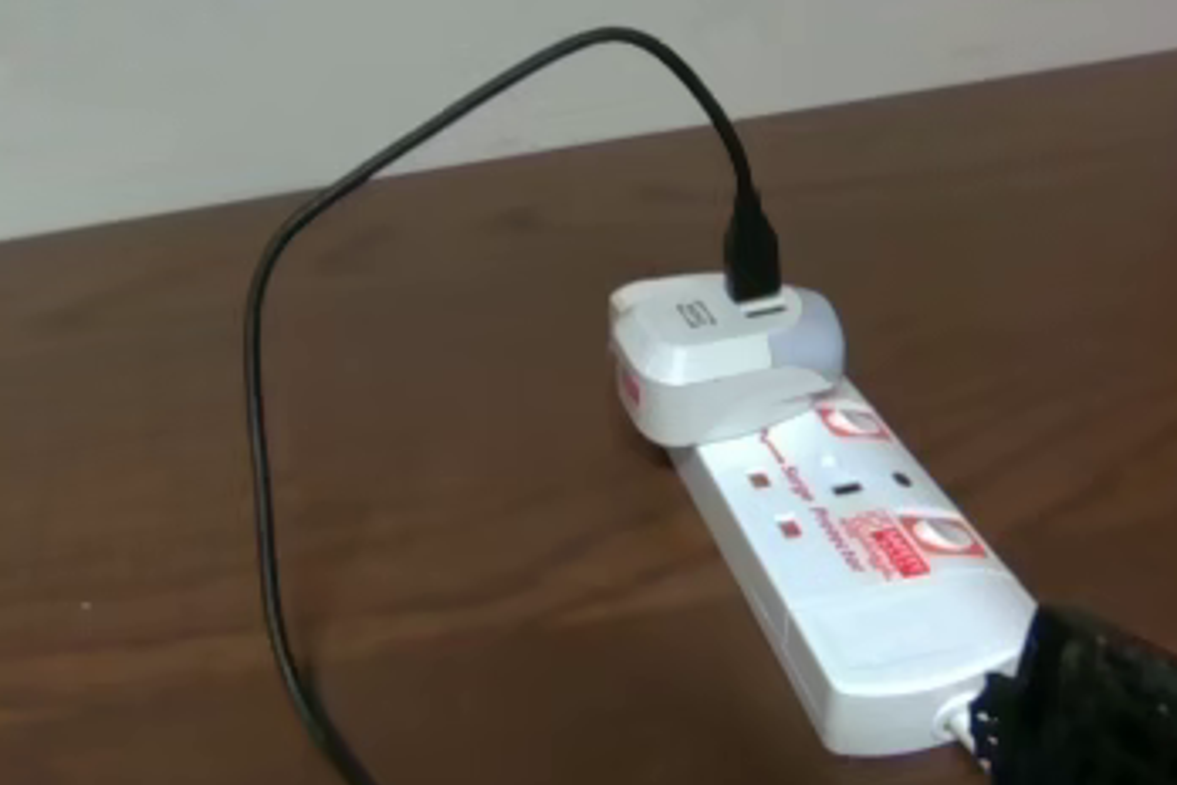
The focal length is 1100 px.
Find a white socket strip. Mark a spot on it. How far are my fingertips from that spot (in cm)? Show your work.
Where the fingertips would meet: pixel (430, 726), depth ~ 9.5 cm
White socket strip: pixel (891, 603), depth ~ 28.0 cm
Ahead = object depth - fingertip depth = 28.0 - 9.5 = 18.5 cm
Right of the fingertips ~ 11.8 cm
Down from the fingertips ~ 3.7 cm
Straight-line distance = sqrt(ahead**2 + right**2 + down**2) = sqrt(18.5**2 + 11.8**2 + 3.7**2) = 22.3 cm
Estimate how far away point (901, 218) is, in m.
0.51
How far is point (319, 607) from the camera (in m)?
0.34
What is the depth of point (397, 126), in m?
0.61
